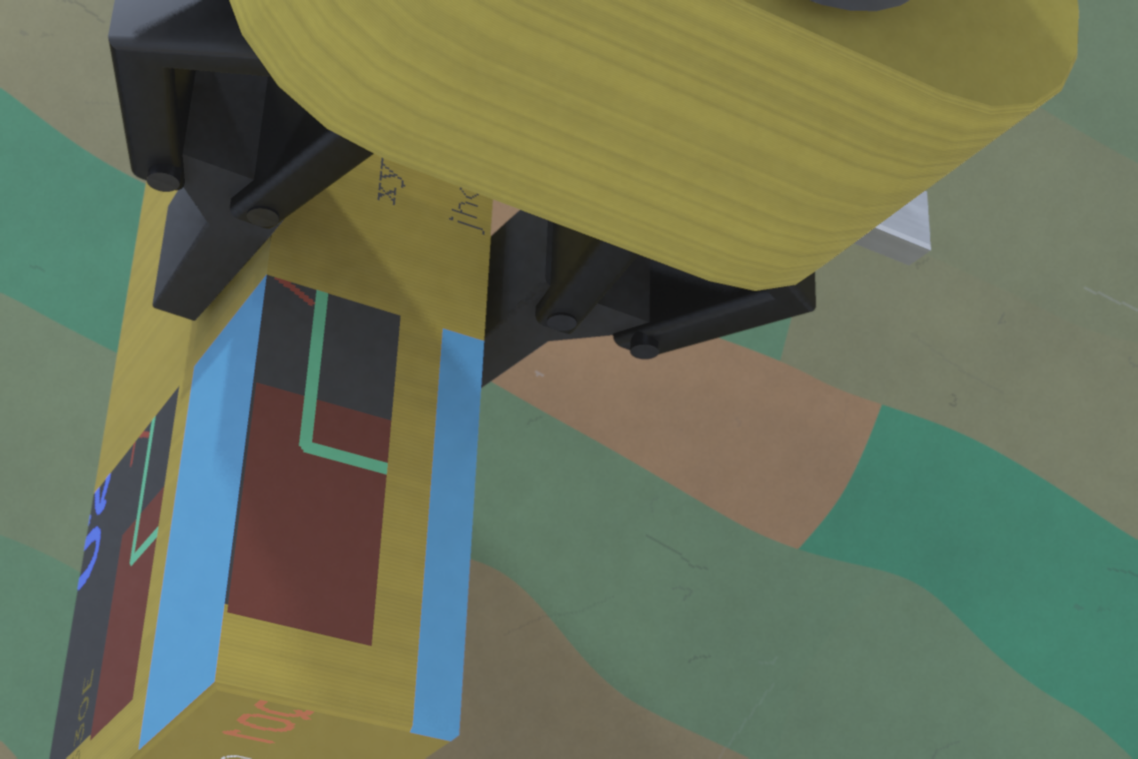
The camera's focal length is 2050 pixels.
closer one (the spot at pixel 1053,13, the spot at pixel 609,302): The spot at pixel 1053,13.
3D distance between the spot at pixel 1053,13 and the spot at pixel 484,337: 9.9 centimetres.
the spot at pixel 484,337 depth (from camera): 31.0 centimetres.
